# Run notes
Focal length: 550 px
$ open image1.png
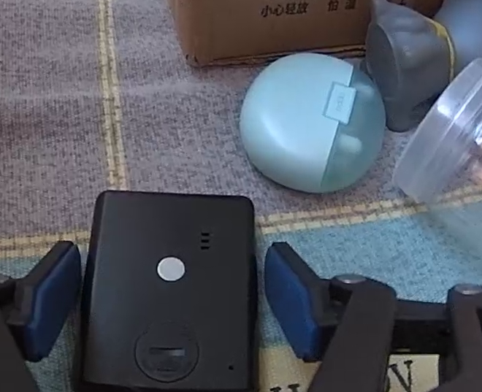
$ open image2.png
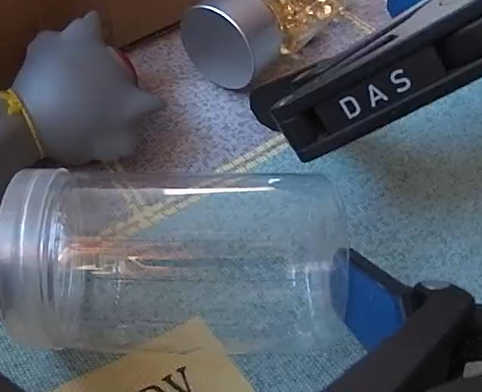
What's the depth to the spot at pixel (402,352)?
0.079 m.
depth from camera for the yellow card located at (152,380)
0.158 m.
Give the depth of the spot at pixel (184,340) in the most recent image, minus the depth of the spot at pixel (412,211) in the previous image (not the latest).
-0.061 m.
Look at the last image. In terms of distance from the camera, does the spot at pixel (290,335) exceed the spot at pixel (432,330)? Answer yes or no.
Yes.
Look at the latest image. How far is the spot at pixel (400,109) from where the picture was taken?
0.139 m.
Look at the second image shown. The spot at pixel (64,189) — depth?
0.128 m.
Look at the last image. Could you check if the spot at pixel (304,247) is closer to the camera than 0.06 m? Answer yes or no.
No.
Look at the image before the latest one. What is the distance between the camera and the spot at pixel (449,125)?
0.154 m.
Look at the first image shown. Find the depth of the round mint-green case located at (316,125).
0.178 m.
